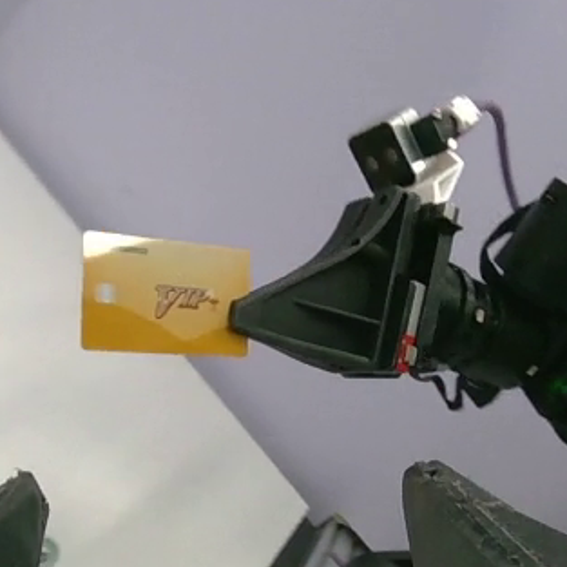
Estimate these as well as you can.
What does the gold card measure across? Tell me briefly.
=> I'd put it at 5.2cm.
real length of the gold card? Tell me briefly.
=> It's 7.5cm long.
